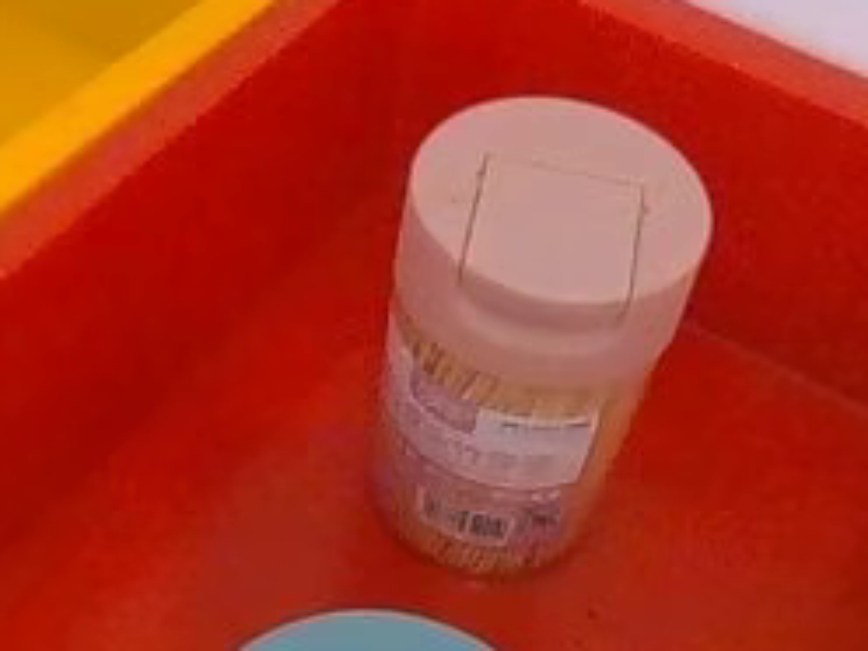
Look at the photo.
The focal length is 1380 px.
Not the length, the width: how wide is the pink jar, in centimeters? Digits only.
4.4
From end to end, how long is the pink jar, in centimeters? Digits only.
9.0
Depth reading at the pink jar, in centimeters? Digits only.
21.8
